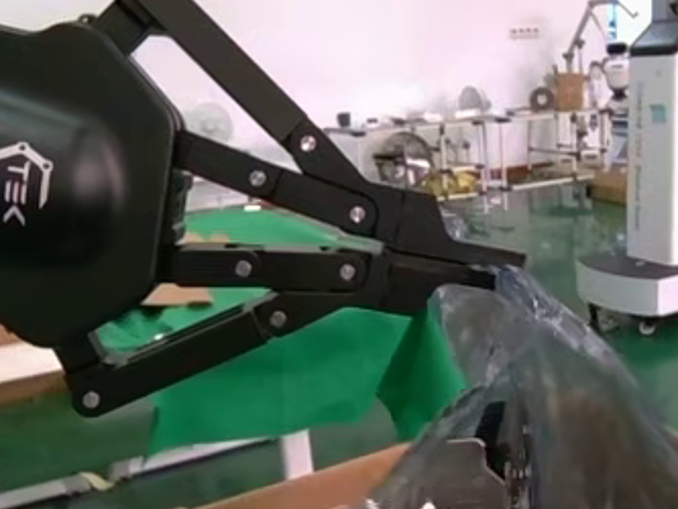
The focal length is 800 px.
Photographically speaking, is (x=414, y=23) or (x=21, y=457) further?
(x=414, y=23)

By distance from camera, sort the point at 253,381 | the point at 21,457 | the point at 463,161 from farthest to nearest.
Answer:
the point at 463,161
the point at 21,457
the point at 253,381

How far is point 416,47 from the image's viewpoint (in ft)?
21.444

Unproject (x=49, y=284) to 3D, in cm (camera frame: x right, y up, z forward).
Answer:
(-7.0, -0.8, 20.7)

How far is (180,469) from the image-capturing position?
2.450 metres

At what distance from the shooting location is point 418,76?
656.0cm

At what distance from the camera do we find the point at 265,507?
44.0 cm

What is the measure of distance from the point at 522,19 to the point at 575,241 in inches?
103.42

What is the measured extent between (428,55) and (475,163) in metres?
0.980

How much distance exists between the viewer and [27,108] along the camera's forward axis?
200 millimetres

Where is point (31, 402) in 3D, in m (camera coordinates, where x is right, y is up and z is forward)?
(-1.133, -0.559, 3.129)

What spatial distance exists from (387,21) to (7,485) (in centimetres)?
494.9

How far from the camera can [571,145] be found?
20.775ft

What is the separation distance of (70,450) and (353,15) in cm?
463.9

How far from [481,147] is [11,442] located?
4390mm

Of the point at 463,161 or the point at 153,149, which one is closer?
the point at 153,149

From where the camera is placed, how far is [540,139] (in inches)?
251.04

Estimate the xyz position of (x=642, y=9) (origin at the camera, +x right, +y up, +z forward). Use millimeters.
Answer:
(2626, 2131, 6799)

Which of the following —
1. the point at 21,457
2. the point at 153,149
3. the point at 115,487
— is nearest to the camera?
the point at 153,149

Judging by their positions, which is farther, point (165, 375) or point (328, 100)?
point (328, 100)

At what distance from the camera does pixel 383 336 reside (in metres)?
1.415

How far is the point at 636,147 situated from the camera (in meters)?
3.048

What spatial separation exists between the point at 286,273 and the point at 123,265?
4.1cm
